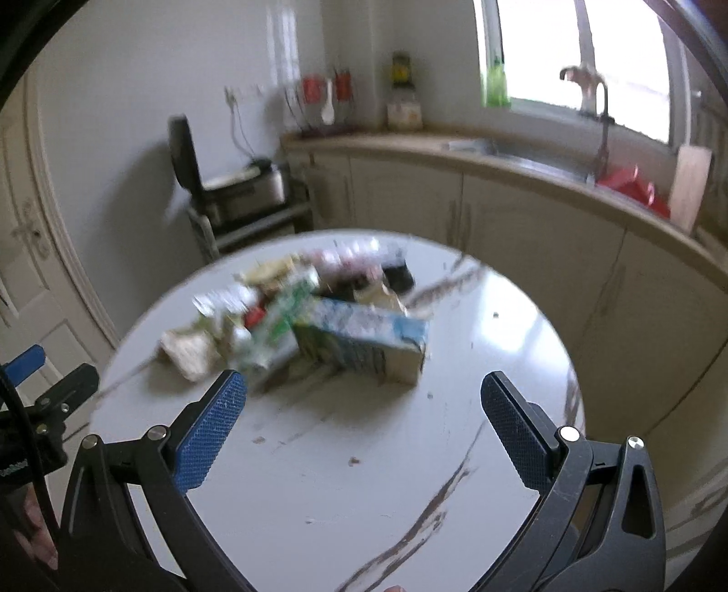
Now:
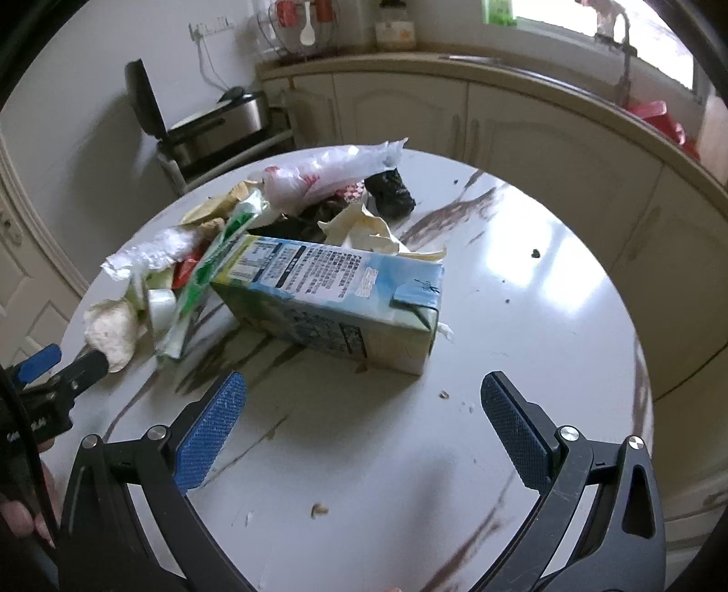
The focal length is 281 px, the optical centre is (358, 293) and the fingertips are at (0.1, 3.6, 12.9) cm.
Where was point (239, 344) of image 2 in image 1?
[299, 366]
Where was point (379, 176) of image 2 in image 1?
[391, 263]
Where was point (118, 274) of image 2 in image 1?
[205, 310]
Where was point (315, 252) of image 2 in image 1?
[356, 309]
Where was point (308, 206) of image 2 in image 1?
[345, 282]
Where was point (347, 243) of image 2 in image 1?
[372, 306]
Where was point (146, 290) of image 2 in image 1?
[230, 324]
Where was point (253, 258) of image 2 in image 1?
[320, 311]
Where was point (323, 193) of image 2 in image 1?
[355, 274]
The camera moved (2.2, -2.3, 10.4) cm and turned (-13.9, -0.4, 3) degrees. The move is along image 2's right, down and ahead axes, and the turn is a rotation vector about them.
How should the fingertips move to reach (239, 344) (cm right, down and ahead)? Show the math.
In image 1: (299, 366)
Lens distortion: too large to triangulate
Depth by eye ≈ 16.1 cm
Right of the camera ≈ -7.4 cm
Down from the camera ≈ 3.1 cm
From the fingertips = (right, down, depth) - fingertips = (-7.4, 3.1, 16.1) - (0.1, 3.6, 12.9) = (-7.5, -0.5, 3.2) cm
Would closing now pinch that exact spot? no
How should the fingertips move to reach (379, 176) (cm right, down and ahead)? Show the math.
In image 1: (391, 263)
Lens distortion: too large to triangulate
Depth by eye ≈ 19.9 cm
Right of the camera ≈ 1.6 cm
Down from the camera ≈ -8.9 cm
From the fingertips = (right, down, depth) - fingertips = (1.6, -8.9, 19.9) - (0.1, 3.6, 12.9) = (1.5, -12.5, 7.0) cm
Would closing now pinch that exact spot? no
